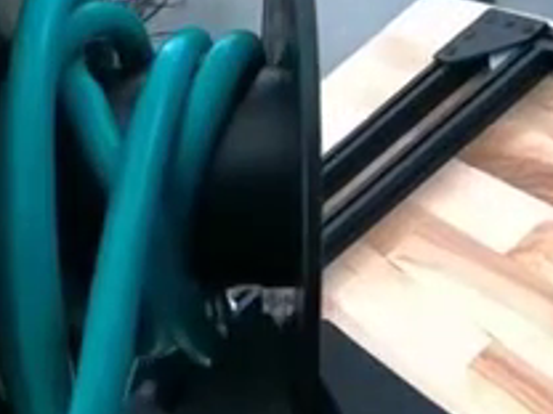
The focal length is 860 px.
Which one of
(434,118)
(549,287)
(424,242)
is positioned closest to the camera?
(549,287)

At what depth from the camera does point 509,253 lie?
52.6 cm

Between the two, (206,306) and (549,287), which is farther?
(549,287)

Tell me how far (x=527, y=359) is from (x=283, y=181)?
396 mm

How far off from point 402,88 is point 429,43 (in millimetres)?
77

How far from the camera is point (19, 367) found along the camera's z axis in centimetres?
9.7

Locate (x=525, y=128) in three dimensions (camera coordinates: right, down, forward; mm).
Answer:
(167, -53, 596)

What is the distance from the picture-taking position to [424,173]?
60.8 cm

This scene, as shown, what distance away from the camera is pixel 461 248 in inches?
21.52

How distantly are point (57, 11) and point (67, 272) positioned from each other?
0.105 ft

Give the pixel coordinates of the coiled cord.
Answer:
[128,165]

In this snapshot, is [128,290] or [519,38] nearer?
[128,290]

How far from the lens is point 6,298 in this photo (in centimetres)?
9.7

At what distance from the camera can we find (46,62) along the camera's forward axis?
100 mm

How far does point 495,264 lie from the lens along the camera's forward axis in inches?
20.68

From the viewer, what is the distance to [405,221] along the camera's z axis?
23.19 inches

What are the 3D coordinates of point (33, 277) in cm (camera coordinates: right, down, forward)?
(-2.8, 0.8, 9.7)

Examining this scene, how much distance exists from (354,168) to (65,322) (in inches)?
21.04
